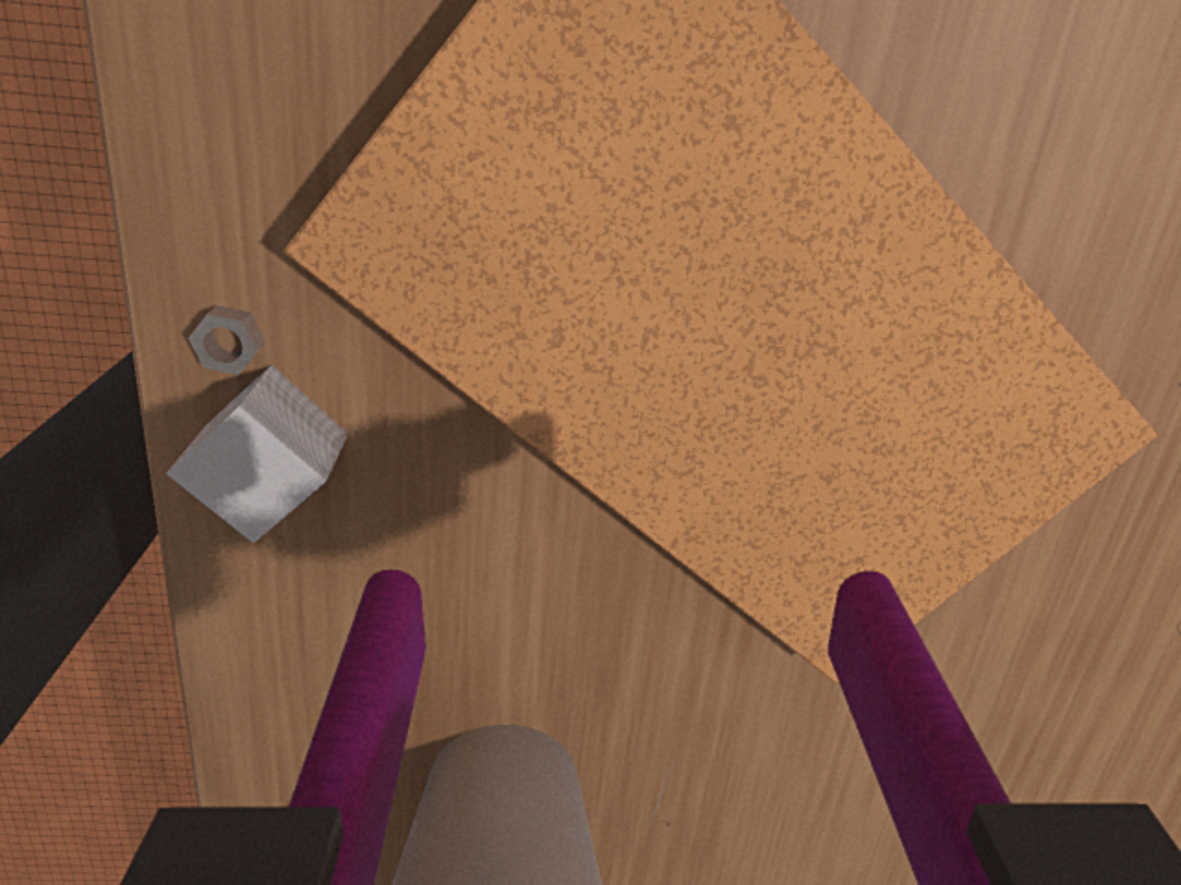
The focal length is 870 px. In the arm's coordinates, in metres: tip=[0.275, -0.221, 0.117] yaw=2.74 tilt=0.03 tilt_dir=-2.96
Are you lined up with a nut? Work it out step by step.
Nut: pixel (218, 354)
Going straight down, the gripper lands at: (595, 376)
Offset right in the image: about -0.105 m
Offset up in the image: about -0.001 m
Image right, in the arm's axes = (cos(yaw), sin(yaw)) = (cos(2.74), sin(2.74)) = (-0.920, 0.391)
Image up, in the arm's axes = (-sin(yaw), cos(yaw)) = (-0.391, -0.920)
Move = offset right * image right + offset up * image up = -0.105 * (-0.920, 0.391) + (-0.001) * (-0.391, -0.920) = (0.097, -0.040) m
Target = tip + move = (0.275, -0.221) + (0.097, -0.040) = (0.372, -0.261) m
Distance to move = sqrt(0.097^2 + (-0.040)^2) = 0.105 m
Lined up (within 0.02 m)? 0.105 >= 0.02, so no
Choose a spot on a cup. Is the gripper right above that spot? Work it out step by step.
Cup: pixel (501, 815)
Going straight down, the gripper lands at: (595, 376)
Offset right in the image: about -0.028 m
Offset up in the image: about -0.139 m
Image right, in the arm's axes = (cos(yaw), sin(yaw)) = (cos(2.74), sin(2.74)) = (-0.920, 0.391)
Image up, in the arm's axes = (-sin(yaw), cos(yaw)) = (-0.391, -0.920)
Move = offset right * image right + offset up * image up = -0.028 * (-0.920, 0.391) + (-0.139) * (-0.391, -0.920) = (0.080, 0.117) m
Target = tip + move = (0.275, -0.221) + (0.080, 0.117) = (0.355, -0.104) m
Distance to move = sqrt(0.080^2 + 0.117^2) = 0.142 m
Lined up (within 0.02 m)? 0.142 >= 0.02, so no
